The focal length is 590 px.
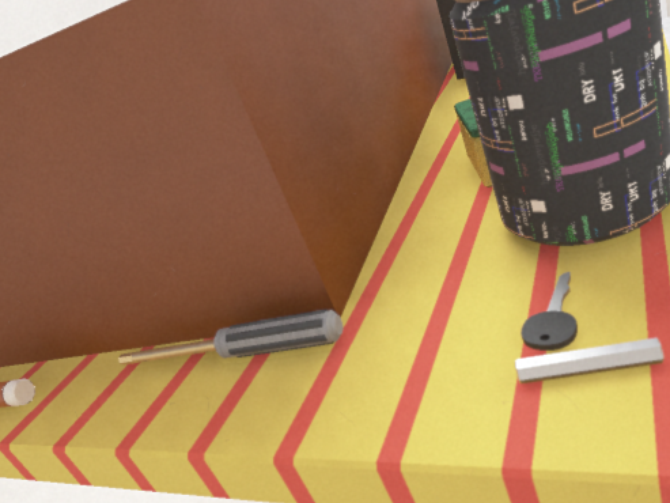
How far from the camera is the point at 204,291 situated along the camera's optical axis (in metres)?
0.320

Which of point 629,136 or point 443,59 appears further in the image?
point 443,59

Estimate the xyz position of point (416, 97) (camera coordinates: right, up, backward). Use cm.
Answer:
(7.3, 13.7, -52.8)

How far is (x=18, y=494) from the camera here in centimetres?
189.7

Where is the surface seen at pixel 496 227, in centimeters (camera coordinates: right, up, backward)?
(9.1, 1.3, -32.7)

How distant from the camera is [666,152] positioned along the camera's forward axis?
0.870ft

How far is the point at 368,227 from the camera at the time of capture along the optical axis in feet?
1.199

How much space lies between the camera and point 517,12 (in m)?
0.234

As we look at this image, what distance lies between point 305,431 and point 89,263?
6.70 inches

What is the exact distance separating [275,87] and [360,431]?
0.537 feet

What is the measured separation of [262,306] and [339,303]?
0.135 feet

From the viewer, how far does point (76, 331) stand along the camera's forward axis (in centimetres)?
36.8

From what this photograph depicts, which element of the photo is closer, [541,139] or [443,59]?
[541,139]

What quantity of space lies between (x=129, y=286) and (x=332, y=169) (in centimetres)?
13.2

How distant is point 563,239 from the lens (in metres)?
0.279

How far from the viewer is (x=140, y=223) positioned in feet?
1.007
